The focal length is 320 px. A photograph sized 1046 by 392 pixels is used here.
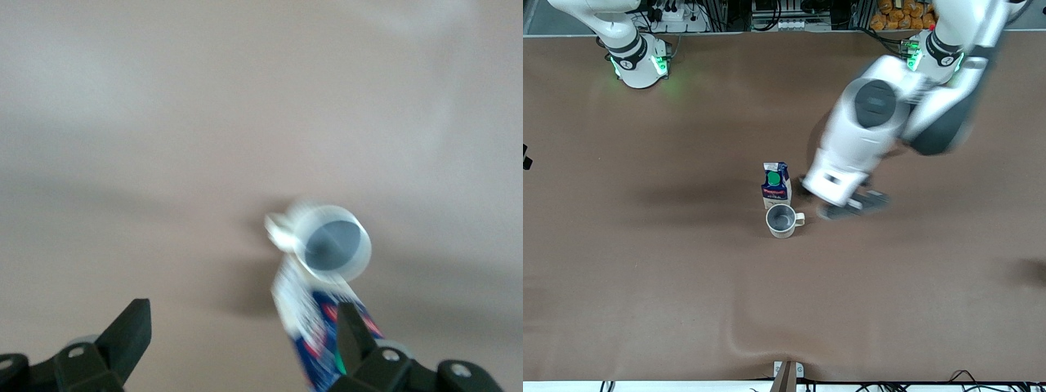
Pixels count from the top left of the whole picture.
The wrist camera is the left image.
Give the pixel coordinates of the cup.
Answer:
(326, 243)

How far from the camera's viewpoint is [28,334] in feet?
1.496

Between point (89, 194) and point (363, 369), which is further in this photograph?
point (89, 194)

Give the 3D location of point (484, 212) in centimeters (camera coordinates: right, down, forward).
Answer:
(33.5, 2.0, 47.8)

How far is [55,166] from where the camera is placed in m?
0.418

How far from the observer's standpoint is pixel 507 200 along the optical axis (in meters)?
0.478

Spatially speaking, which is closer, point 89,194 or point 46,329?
point 89,194

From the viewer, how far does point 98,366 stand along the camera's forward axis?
3.78 inches

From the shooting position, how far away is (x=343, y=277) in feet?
1.282

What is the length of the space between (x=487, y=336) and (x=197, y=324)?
470 mm

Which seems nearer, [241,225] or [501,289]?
[241,225]

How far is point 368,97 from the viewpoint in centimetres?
43.4

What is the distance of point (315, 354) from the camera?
0.323 metres

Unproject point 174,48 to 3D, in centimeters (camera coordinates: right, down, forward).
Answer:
(-11.5, -19.4, 40.4)

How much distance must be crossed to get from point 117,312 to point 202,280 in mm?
135

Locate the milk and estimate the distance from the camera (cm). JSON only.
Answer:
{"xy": [318, 331], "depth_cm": 33.4}

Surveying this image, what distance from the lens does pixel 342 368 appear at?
287 mm

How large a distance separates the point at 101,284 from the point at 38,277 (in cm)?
8.7

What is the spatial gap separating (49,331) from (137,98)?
359 millimetres
